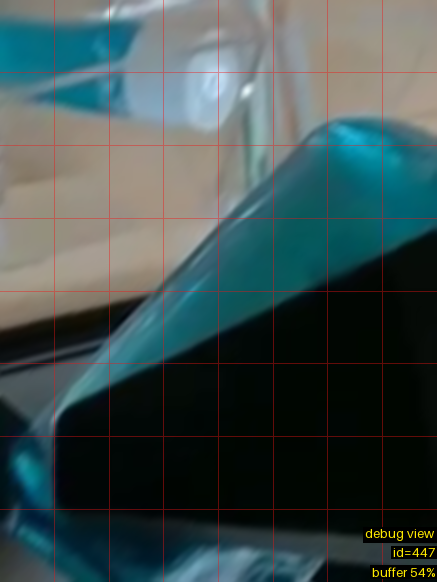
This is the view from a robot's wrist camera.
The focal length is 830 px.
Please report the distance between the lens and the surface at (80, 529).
8.0 centimeters.
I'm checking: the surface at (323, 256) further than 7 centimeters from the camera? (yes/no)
Yes.
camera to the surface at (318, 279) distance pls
9.1 centimeters.
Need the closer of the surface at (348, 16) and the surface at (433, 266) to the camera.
The surface at (433, 266).
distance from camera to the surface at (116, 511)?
7.4 centimeters.
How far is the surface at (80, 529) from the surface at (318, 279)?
3.6 centimeters.
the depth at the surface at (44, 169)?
33.4 centimeters.
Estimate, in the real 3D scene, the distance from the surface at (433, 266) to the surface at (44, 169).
27.7 centimeters.
